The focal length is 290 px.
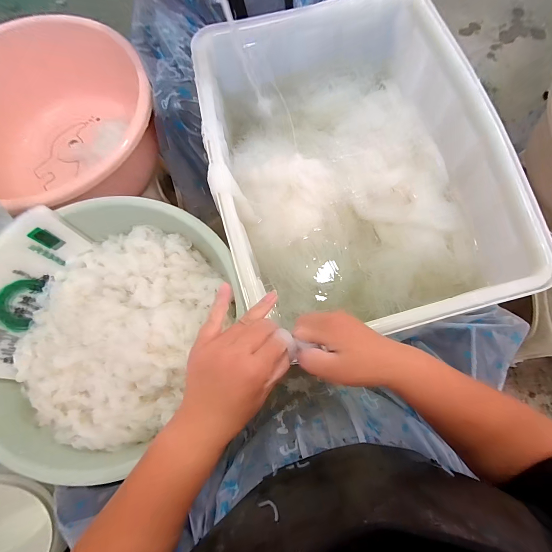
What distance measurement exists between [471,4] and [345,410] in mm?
1653

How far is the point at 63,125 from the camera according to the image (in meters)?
0.82

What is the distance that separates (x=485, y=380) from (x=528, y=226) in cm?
26.1

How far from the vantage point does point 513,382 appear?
758 mm

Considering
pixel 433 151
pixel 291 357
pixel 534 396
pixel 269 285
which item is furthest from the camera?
pixel 534 396

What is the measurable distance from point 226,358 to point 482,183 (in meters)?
0.57

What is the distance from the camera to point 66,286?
592mm

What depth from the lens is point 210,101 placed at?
589 millimetres

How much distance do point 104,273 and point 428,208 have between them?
0.66 m

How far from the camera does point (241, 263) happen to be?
485 mm

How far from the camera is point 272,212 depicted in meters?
0.62

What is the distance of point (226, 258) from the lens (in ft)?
1.73

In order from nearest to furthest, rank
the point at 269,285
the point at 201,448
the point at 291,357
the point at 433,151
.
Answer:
the point at 201,448 < the point at 291,357 < the point at 269,285 < the point at 433,151

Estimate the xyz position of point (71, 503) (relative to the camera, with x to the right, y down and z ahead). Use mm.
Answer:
(-304, 343, 431)

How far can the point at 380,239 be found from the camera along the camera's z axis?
617mm

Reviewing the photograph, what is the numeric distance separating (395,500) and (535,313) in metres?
0.68

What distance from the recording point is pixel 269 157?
0.66 meters

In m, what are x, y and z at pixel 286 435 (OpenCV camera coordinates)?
(0.017, 0.245, 0.421)

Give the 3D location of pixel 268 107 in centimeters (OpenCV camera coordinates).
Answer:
(-1.2, -38.3, 71.3)

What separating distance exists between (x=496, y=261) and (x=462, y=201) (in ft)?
0.51

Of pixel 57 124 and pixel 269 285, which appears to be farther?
pixel 57 124

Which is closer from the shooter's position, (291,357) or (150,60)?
(291,357)
